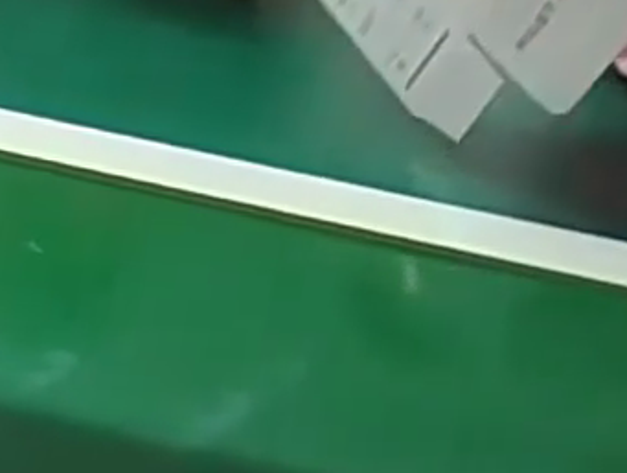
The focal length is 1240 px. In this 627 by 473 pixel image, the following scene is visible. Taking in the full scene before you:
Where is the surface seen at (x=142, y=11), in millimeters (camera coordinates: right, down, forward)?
(-128, -169, 921)

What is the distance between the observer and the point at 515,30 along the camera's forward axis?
2.337 ft

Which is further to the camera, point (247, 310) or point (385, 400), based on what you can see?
point (247, 310)

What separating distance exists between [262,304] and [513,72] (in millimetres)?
267

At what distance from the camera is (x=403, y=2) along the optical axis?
0.761 meters

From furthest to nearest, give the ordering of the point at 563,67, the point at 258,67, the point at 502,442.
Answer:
the point at 258,67, the point at 502,442, the point at 563,67

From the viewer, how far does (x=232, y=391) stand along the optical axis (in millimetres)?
537

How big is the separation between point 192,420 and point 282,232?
0.369 meters

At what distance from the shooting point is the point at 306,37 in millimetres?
897

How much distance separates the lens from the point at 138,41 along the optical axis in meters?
0.890

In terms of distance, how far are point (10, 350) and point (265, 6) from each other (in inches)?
17.66

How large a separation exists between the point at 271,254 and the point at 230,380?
0.361 m

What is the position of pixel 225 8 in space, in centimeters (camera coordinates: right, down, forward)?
(-6.7, -17.2, 93.4)

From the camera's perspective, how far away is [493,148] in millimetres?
839

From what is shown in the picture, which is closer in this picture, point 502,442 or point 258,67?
point 502,442

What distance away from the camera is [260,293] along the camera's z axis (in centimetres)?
89.0

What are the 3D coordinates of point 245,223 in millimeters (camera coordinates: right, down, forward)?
(-51, -9, 918)

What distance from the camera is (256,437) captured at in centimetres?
53.6

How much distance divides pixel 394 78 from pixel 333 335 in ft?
0.607

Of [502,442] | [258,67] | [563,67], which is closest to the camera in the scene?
[563,67]

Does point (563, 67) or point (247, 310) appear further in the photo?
point (247, 310)

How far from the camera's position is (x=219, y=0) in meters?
0.944

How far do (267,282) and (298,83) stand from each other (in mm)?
144
